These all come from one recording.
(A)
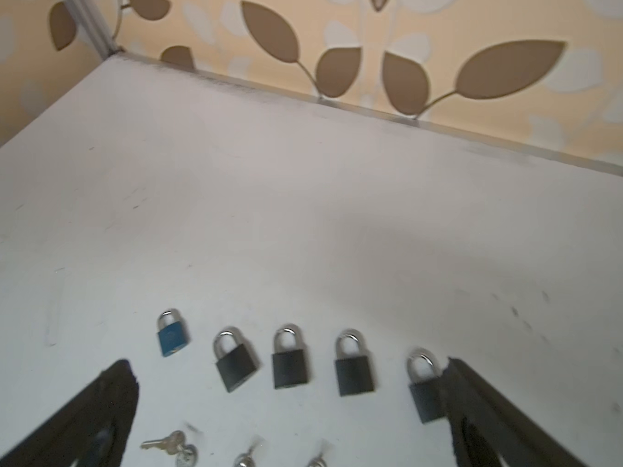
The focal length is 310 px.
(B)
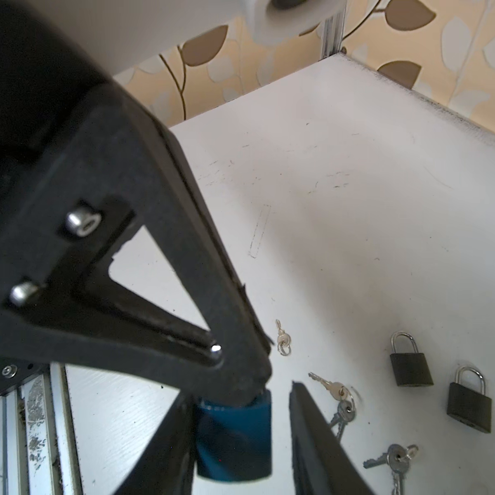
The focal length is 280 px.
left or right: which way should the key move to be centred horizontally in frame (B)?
left

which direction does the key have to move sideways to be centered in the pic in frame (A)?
right

